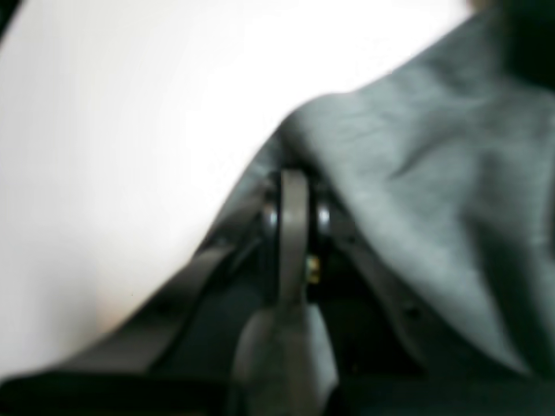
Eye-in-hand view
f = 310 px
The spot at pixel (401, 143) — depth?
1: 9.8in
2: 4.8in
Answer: 2: 4.8in
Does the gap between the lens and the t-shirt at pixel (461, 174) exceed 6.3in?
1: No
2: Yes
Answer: 1: No
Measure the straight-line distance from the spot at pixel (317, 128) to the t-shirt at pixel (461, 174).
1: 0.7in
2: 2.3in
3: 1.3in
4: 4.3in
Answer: 2: 2.3in
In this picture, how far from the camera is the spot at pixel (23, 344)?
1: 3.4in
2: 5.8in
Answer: 2: 5.8in
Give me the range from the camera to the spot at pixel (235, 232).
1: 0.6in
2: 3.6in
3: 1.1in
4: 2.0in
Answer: 2: 3.6in
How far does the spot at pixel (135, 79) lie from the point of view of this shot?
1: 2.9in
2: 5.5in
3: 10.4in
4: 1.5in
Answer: 2: 5.5in
